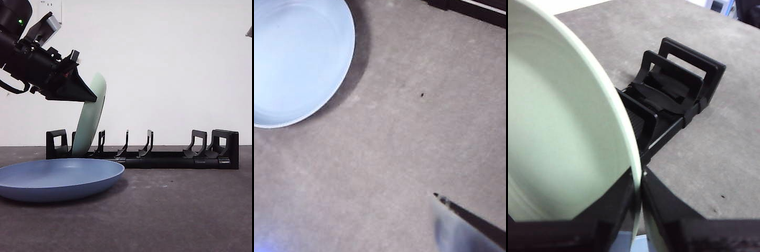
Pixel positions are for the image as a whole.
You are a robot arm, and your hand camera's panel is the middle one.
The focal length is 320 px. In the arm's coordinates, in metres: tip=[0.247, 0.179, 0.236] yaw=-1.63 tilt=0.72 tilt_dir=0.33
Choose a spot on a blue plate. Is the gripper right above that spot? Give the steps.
Blue plate: at (285, 51)
Spot straight below the gripper: (402, 220)
Gap right in the image: about -0.139 m
Gap up in the image: about 0.217 m
Image right, in the arm's axes = (cos(yaw), sin(yaw)) = (cos(-1.63), sin(-1.63)) = (-0.059, -0.998)
Image up, in the arm's axes = (-sin(yaw), cos(yaw)) = (0.998, -0.059)
Move = gap right * image right + gap up * image up = -0.139 * (-0.059, -0.998) + 0.217 * (0.998, -0.059) = (0.225, 0.126) m
Goal = tip + move = (0.247, 0.179) + (0.225, 0.126) = (0.472, 0.305) m
Distance to move = sqrt(0.225^2 + 0.126^2) = 0.258 m
Lined up (within 0.02 m)? 0.258 >= 0.02, so no
